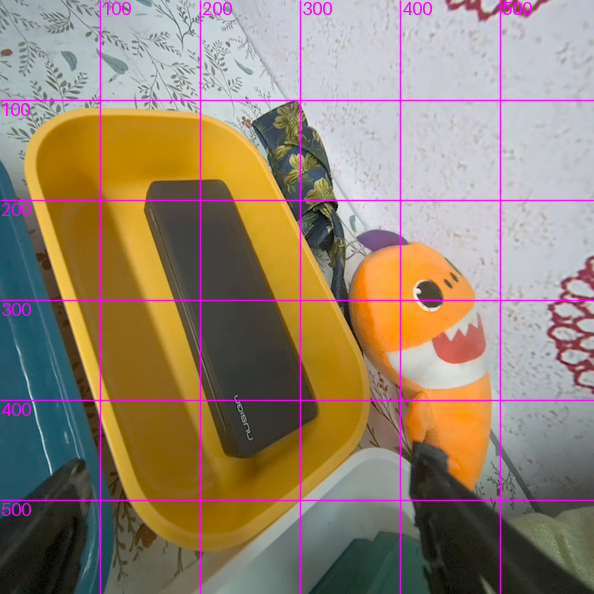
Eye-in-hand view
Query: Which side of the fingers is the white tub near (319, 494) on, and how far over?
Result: It comes to 3.6 cm to the right.
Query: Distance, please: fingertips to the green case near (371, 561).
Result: About 17.2 cm.
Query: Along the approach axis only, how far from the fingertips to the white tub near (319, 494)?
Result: 5.3 cm from the fingertips.
